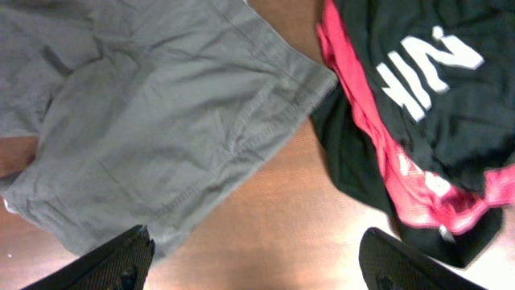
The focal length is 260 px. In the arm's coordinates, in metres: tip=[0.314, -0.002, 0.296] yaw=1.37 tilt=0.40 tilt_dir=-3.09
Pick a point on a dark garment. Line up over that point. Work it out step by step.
Dark garment: at (440, 43)
Spot straight below the gripper: (277, 159)
Gap right in the image ≈ 0.209 m
Gap up in the image ≈ 0.157 m
Image right, in the arm's axes = (cos(yaw), sin(yaw)) = (cos(1.37), sin(1.37)) = (0.199, 0.980)
Image up, in the arm's axes = (-sin(yaw), cos(yaw)) = (-0.980, 0.199)
Move = gap right × image right + gap up × image up = 0.209 × (0.199, 0.980) + 0.157 × (-0.980, 0.199) = (-0.112, 0.236) m
New position = tip + move = (0.314, -0.002) + (-0.112, 0.236) = (0.202, 0.234) m
Length of the move = √((-0.112)² + 0.236²) = 0.261 m
Lined up already (within 0.02 m)? 0.261 ≥ 0.02, so no
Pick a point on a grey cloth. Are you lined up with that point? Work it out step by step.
Grey cloth: at (179, 108)
Spot straight below the gripper: (277, 159)
Gap right in the image ≈ -0.155 m
Gap up in the image ≈ 0.078 m
Image right, in the arm's axes = (cos(yaw), sin(yaw)) = (cos(1.37), sin(1.37)) = (0.199, 0.980)
Image up, in the arm's axes = (-sin(yaw), cos(yaw)) = (-0.980, 0.199)
Move = gap right × image right + gap up × image up = -0.155 × (0.199, 0.980) + 0.078 × (-0.980, 0.199) = (-0.107, -0.136) m
New position = tip + move = (0.314, -0.002) + (-0.107, -0.136) = (0.207, -0.138) m
Length of the move = √((-0.107)² + (-0.136)²) = 0.173 m
Lined up (within 0.02 m)? 0.173 ≥ 0.02, so no
